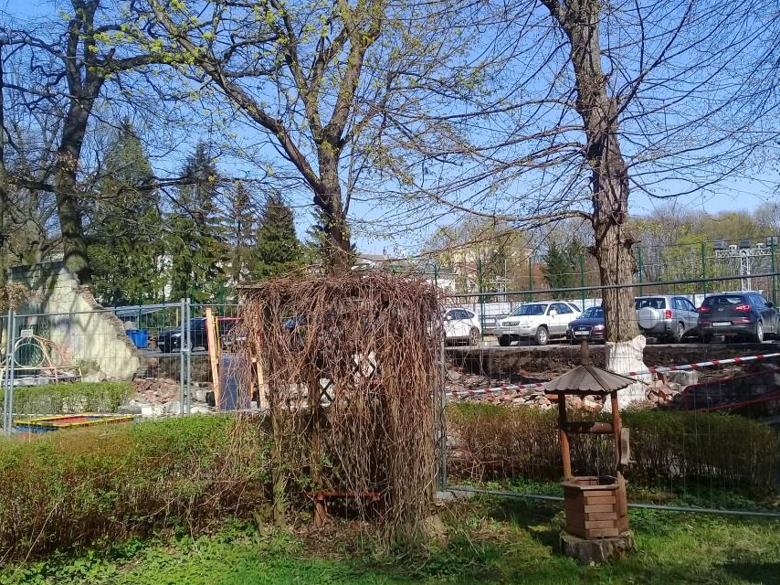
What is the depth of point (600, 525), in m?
5.750
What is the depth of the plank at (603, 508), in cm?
576.5
